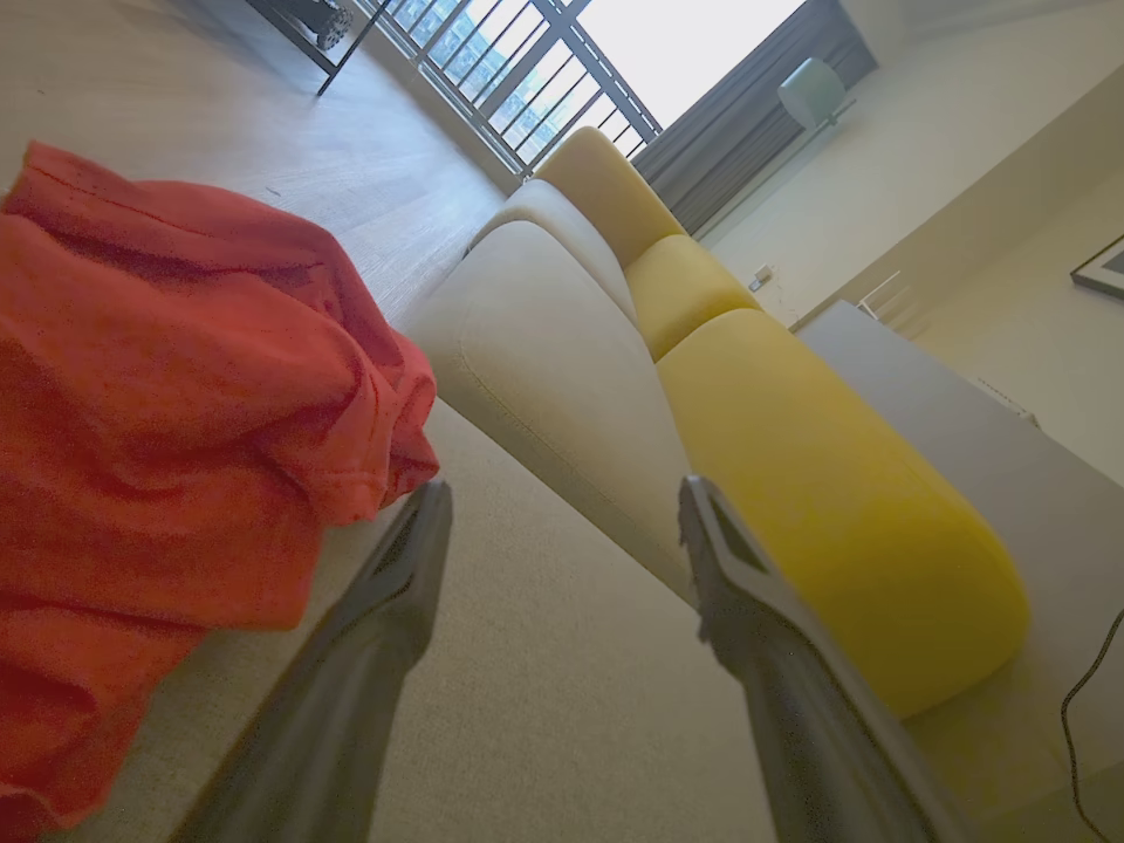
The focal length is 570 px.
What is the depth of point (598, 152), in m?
2.693
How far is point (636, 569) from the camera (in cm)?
53.4
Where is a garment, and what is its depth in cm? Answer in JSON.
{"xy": [69, 410], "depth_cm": 13.8}
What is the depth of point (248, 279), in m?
0.190
